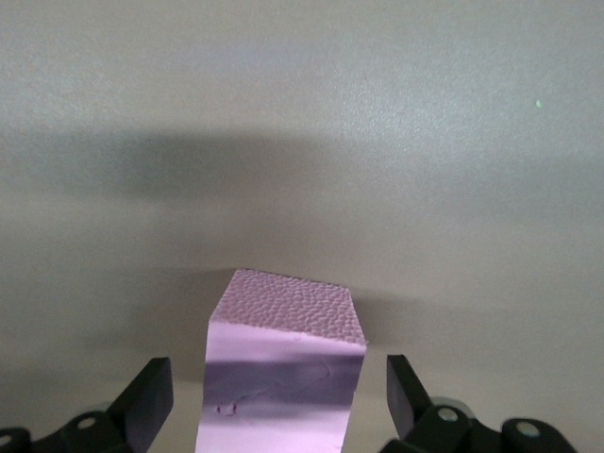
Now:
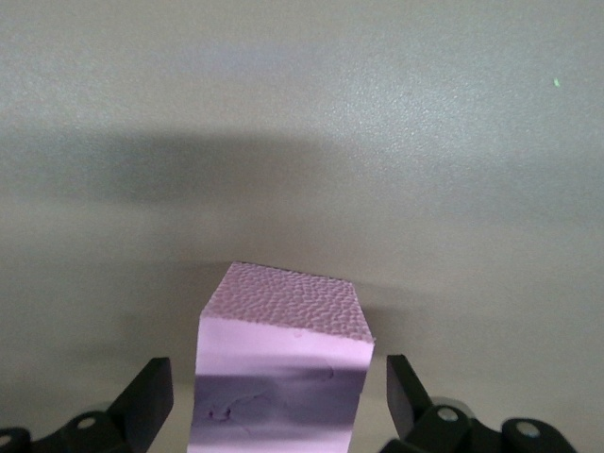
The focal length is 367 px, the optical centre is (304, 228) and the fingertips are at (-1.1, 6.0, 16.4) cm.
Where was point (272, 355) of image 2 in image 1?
[274, 356]
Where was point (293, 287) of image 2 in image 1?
[293, 293]
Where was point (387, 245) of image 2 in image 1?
[382, 252]
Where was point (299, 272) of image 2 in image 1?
[299, 278]
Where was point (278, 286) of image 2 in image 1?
[280, 292]
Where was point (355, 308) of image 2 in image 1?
[350, 312]
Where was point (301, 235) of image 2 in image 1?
[301, 242]
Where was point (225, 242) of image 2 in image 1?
[229, 248]
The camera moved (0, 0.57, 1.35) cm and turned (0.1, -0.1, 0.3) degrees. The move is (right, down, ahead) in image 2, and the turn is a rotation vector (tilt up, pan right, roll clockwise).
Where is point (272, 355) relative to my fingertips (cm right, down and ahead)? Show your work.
Same point in image 1: (274, 356)
Lens distortion: small
With the camera's turn undone = (274, 356) rotated by (-0.1, 0.1, -0.3) degrees = (275, 357)
Disparity in x = 275 - 272 = 3 px, too small to triangulate
Depth by eye ≈ 12.4 cm
Right of the camera = (x - centre x) × depth / focal length = (272 - 304) × 12.4 / 367 = -1.1 cm
Down from the camera = (y - centre y) × depth / focal length = (355 - 228) × 12.4 / 367 = 4.3 cm
From the fingertips = (right, down, depth) - fingertips = (-1.1, 4.3, 12.4) - (-1.1, 6.0, 16.4) = (0.0, -1.7, -4.0) cm
Between the fingers? no
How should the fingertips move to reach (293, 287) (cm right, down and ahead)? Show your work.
Same point in image 1: (293, 293)
Lens distortion: small
With the camera's turn undone = (293, 293) rotated by (-0.1, 0.1, -0.3) degrees = (294, 294)
Disparity in y = 294 - 287 = 7 px, too small to triangulate
Depth by eye ≈ 15.9 cm
Right of the camera = (x - centre x) × depth / focal length = (293 - 304) × 15.9 / 367 = -0.5 cm
Down from the camera = (y - centre y) × depth / focal length = (287 - 228) × 15.9 / 367 = 2.6 cm
From the fingertips = (right, down, depth) - fingertips = (-0.5, 2.6, 15.9) - (-1.1, 6.0, 16.4) = (0.6, -3.4, -0.5) cm
Between the fingers? no
